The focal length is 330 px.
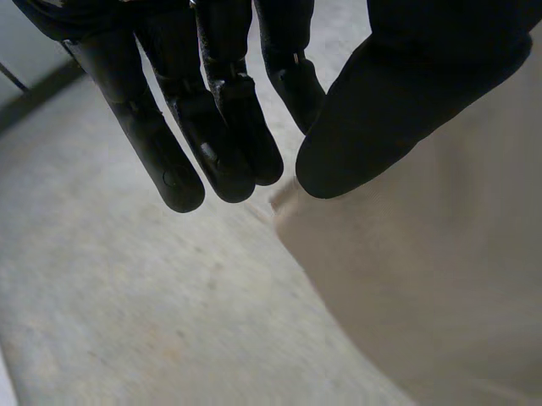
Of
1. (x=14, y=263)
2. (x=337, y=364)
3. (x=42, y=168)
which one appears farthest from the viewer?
(x=42, y=168)

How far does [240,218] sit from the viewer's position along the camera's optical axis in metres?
0.71

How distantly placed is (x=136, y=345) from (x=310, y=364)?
326mm

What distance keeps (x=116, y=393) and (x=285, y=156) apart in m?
0.58

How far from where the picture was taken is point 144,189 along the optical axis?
2.727 ft

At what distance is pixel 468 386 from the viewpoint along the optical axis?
0.47 m

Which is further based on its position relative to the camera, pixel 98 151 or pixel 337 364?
pixel 98 151

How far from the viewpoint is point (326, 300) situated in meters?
0.58

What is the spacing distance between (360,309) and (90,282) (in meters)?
0.57

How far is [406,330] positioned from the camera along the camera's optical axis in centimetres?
52.2

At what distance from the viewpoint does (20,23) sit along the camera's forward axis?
1052 mm

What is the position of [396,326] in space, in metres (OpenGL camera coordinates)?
(0.200, -0.193, -0.529)

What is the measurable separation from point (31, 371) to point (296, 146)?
716 mm

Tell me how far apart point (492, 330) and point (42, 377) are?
2.604ft

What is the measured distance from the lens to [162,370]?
58.3 cm

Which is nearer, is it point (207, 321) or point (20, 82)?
point (207, 321)

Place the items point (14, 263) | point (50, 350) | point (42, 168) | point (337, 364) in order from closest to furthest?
point (337, 364) → point (50, 350) → point (14, 263) → point (42, 168)

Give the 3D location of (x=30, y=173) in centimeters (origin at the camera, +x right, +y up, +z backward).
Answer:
(-71.9, 9.6, -98.3)

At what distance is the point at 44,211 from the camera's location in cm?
87.9

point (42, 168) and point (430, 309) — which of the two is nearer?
point (430, 309)

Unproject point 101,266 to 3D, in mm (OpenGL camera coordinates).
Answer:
(-380, -136, -736)

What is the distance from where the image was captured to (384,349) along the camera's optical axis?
0.52m

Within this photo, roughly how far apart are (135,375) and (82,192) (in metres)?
0.52
